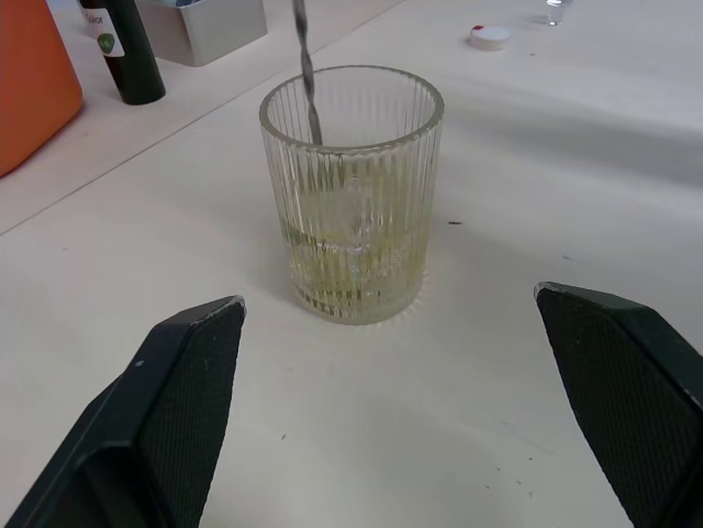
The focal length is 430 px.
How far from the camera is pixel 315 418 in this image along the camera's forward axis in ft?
0.584

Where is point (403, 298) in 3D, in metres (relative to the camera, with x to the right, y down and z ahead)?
(0.026, 0.017, 0.211)

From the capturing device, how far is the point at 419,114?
179 millimetres

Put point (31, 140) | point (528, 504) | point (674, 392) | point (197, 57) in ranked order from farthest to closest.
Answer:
point (197, 57) > point (31, 140) > point (528, 504) > point (674, 392)

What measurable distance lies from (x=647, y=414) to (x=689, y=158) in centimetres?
30.5

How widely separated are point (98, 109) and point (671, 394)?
43.4cm

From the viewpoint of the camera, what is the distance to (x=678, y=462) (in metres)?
0.060

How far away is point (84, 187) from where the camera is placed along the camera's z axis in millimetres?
297

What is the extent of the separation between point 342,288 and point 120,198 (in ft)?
0.597

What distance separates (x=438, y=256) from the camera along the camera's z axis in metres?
0.239

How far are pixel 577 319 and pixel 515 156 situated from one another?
23.8 cm

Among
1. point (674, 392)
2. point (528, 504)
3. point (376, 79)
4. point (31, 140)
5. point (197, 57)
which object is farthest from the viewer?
point (197, 57)

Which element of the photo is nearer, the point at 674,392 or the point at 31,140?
the point at 674,392

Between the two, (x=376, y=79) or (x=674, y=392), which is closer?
(x=674, y=392)

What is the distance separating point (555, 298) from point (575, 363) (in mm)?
15

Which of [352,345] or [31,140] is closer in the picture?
[352,345]

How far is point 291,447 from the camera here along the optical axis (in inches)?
6.69

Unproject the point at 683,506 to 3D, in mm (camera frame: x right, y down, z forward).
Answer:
(47, 34, 60)

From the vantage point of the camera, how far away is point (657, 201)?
0.858ft

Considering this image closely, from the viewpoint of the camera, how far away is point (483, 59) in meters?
0.406

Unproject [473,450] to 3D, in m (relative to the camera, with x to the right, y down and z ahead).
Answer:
(0.048, 0.072, 0.166)

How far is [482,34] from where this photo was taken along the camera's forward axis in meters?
0.417
